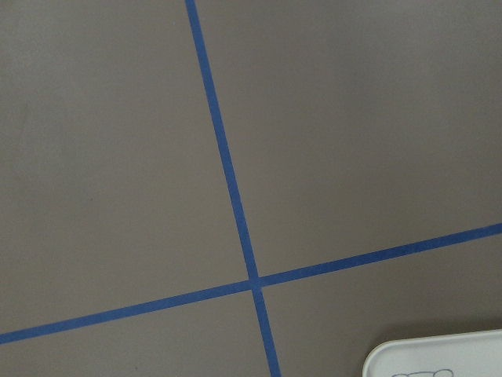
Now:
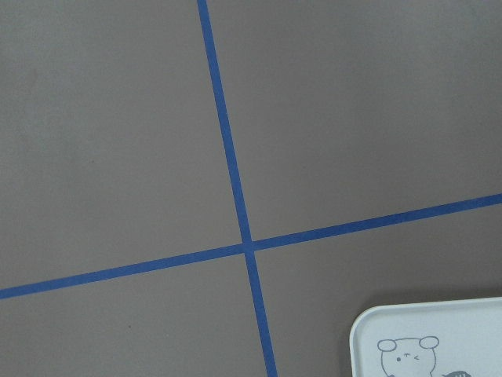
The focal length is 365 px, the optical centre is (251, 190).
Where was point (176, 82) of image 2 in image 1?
[174, 114]
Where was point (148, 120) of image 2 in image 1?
[147, 155]
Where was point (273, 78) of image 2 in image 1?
[275, 106]
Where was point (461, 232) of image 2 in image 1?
[474, 262]
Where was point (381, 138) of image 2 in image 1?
[389, 166]
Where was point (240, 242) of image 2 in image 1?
[246, 278]
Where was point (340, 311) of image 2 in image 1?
[351, 346]
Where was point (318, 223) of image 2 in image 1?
[327, 257]
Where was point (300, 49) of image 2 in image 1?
[302, 76]
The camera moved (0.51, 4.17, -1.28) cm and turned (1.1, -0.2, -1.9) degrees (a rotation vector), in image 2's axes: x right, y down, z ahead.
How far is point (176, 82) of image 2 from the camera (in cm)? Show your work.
Match in image 1: (174, 114)
Lens distortion: small
Without the rotation = (174, 114) rotated by (-1.1, 0.2, 1.9) degrees = (178, 119)
Parallax in y = 119 - 82 = 37 px
Pixels from centre = 119 - 190 = -71 px
Depth = (focal length · move down - pixels from centre · move ahead) / parallax = (365 · 4.17 - (-71) · (-1.28)) / 37 = (1522.05 - 90.88) / 37 = 1431.17 / 37 = 38.7 cm
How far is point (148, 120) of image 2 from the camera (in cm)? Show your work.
Match in image 1: (147, 155)
Lens distortion: small
Without the rotation = (147, 155) rotated by (-1.1, 0.2, 1.9) degrees = (150, 159)
Parallax in y = 159 - 120 = 39 px
Pixels from centre = 159 - 190 = -31 px
Depth = (focal length · move down - pixels from centre · move ahead) / parallax = (365 · 4.17 - (-31) · (-1.28)) / 39 = (1522.05 - 39.68) / 39 = 1482.37 / 39 = 38.0 cm
